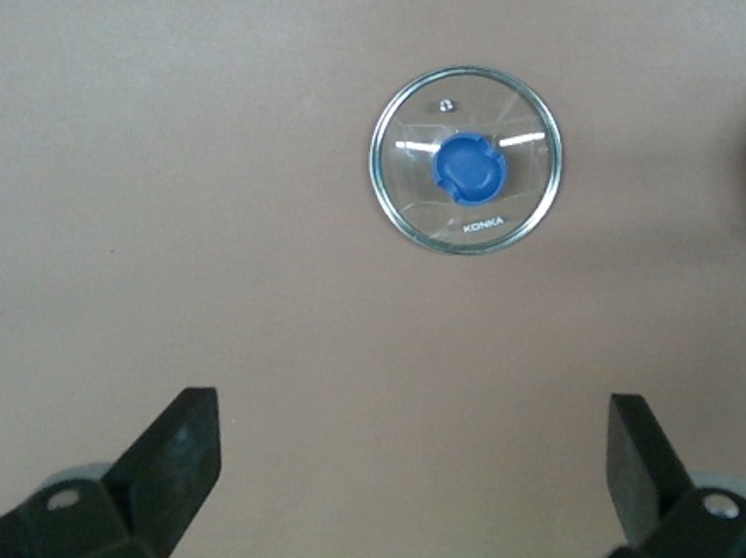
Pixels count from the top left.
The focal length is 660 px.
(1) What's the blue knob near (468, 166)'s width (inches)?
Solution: about 2.5in
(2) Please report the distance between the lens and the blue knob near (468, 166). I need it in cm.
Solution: about 55.2cm
